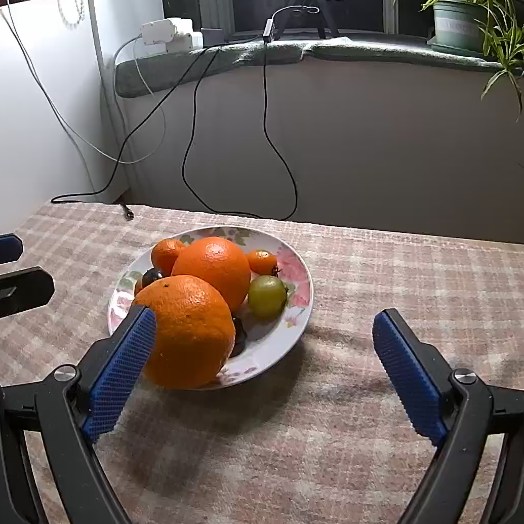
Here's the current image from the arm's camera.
- the flowered plate distance from lens (m): 0.230
- the green fruit @ x=267, y=298 breadth (m): 0.032
